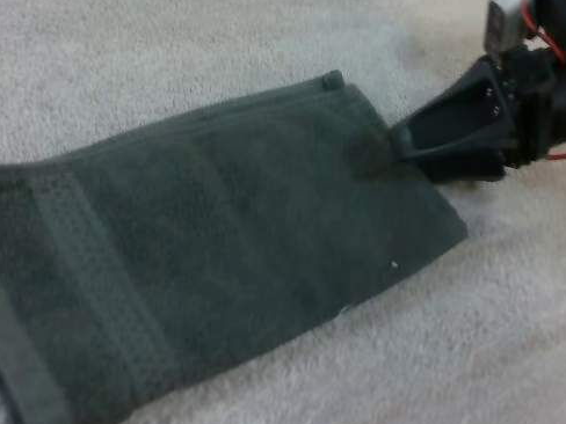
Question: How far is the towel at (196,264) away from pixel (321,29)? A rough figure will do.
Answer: Roughly 21 centimetres.

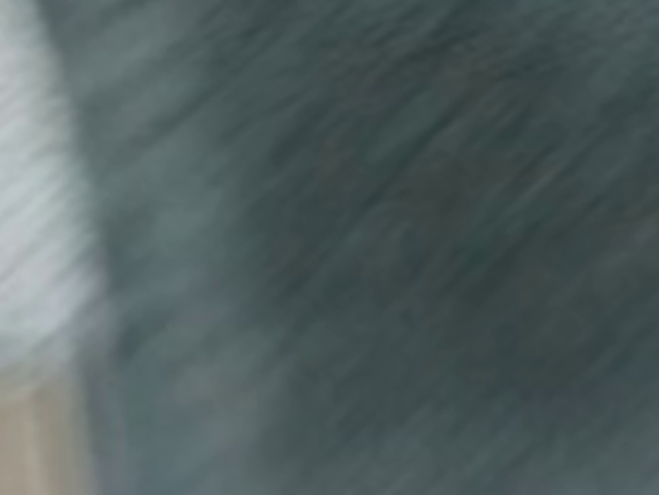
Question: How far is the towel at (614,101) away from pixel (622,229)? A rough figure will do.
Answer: Roughly 2 centimetres.

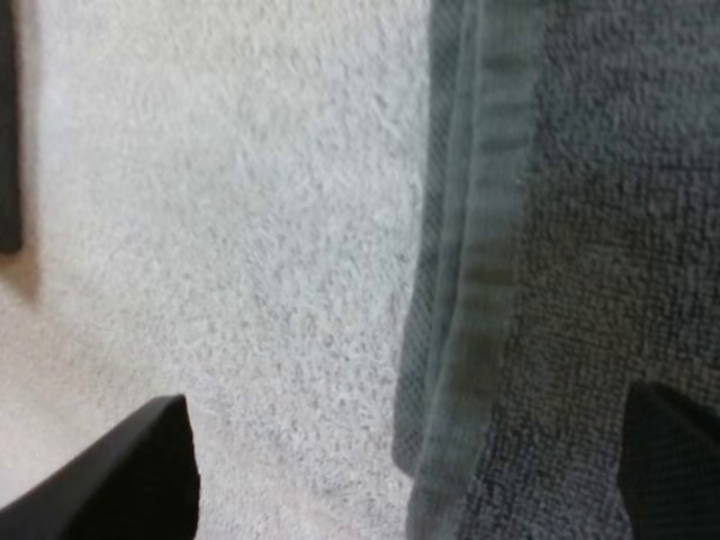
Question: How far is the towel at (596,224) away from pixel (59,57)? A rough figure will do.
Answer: Roughly 25 centimetres.

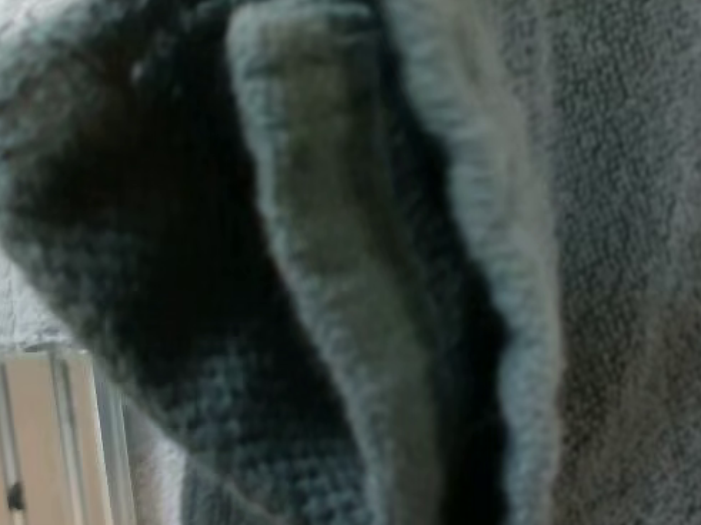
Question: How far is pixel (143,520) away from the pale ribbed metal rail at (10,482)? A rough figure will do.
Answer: Roughly 4 centimetres.

